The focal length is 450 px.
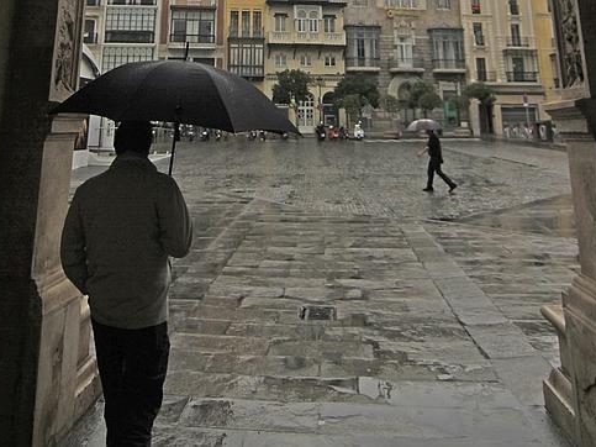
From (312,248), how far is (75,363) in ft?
14.4

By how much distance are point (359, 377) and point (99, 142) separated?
81.1ft

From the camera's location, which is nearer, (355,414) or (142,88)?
(142,88)

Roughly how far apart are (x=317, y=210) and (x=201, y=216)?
246 centimetres

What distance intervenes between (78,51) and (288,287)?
10.3 ft

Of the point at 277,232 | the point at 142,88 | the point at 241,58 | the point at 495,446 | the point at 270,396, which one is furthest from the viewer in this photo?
the point at 241,58

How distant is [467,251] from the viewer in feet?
20.6

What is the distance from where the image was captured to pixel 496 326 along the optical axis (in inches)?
145

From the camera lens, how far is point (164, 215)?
66.4 inches

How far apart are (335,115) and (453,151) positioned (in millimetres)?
19203

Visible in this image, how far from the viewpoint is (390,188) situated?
1282 centimetres

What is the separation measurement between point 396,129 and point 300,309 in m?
40.8

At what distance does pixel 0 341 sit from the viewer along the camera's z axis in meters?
1.95

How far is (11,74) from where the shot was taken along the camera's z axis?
2.00 meters

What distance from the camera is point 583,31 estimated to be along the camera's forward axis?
2058 mm

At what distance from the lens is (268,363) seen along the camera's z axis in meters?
3.07

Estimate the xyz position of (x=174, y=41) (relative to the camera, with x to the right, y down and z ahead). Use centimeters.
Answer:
(-1159, -1708, 4205)

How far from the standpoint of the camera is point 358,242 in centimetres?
687

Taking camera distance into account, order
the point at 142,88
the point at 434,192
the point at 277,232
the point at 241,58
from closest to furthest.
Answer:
1. the point at 142,88
2. the point at 277,232
3. the point at 434,192
4. the point at 241,58

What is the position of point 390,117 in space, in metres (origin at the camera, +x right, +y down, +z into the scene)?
(8.85, -10.11, 43.41)

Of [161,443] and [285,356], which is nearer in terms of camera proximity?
[161,443]

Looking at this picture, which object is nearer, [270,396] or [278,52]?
[270,396]

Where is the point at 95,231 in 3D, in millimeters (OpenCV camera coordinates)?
(-764, 30, 1684)
